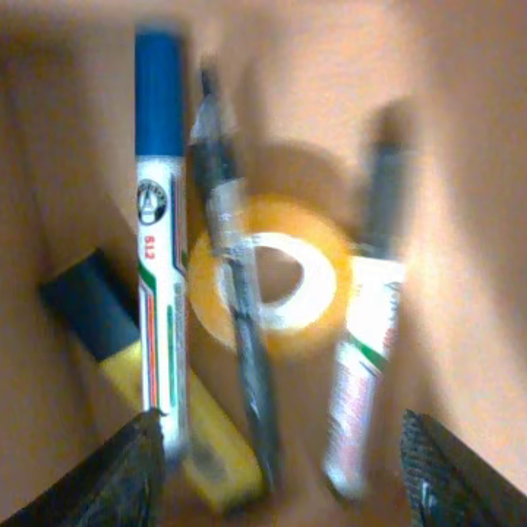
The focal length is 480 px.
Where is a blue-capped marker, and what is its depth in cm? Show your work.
Position in the image: (160, 44)
Endpoints: (138, 245), (185, 244)
Size in the image = √((185 − 138)² + (245 − 244)²) = 47 px
True size ≈ 1.4 cm
Depth = focal length × true size / size in the image = 480 × 1.4 / 47 = 14.3 cm
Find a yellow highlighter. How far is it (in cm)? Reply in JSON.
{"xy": [84, 294], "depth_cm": 15.5}
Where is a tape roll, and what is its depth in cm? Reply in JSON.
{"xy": [302, 316], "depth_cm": 16.9}
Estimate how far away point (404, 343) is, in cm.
18.7
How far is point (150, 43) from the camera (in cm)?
14.3
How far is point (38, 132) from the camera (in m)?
0.156
